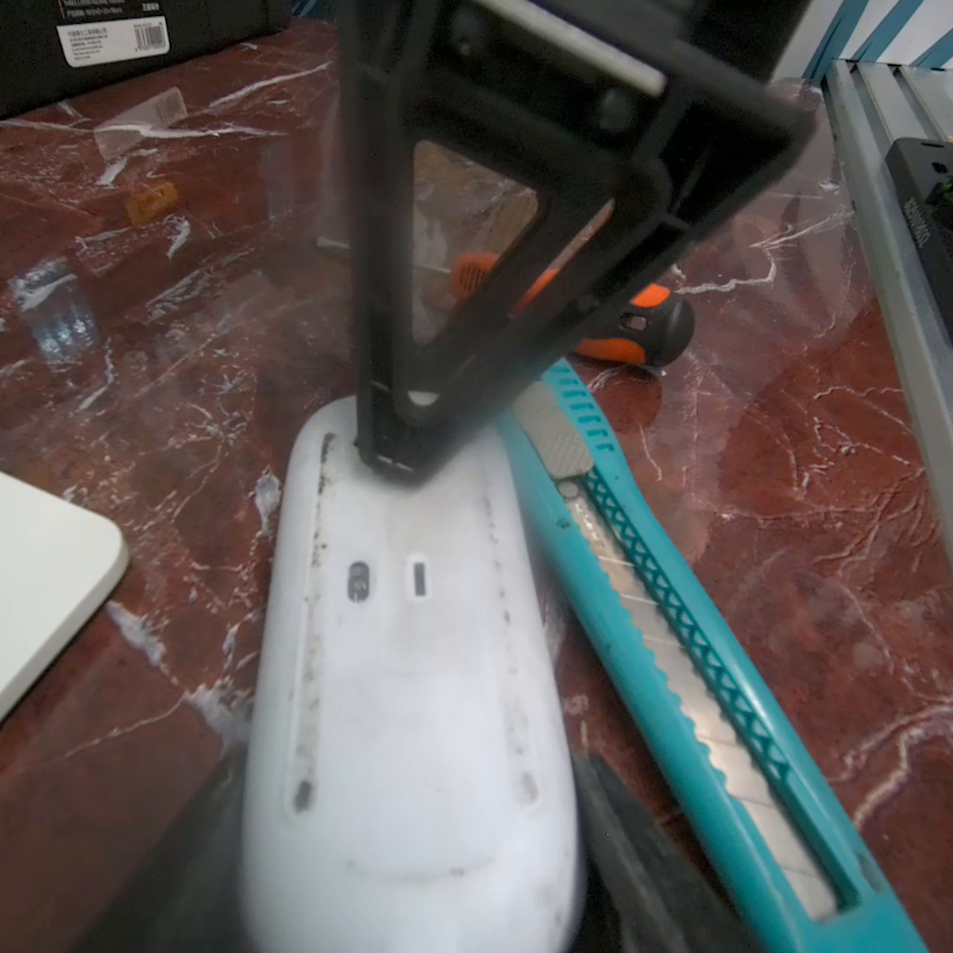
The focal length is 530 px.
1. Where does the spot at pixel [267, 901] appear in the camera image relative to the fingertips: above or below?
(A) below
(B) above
A
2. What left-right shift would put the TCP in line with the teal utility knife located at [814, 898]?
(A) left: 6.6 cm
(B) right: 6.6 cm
B
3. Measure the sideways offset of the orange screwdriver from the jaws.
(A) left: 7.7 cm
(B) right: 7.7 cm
B
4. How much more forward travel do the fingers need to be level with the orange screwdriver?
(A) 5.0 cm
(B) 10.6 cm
B
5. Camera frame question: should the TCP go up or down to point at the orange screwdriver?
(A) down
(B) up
B
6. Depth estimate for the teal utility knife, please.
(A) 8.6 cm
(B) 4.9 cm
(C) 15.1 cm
A
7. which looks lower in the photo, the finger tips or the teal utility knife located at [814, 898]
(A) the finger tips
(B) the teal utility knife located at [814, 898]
B
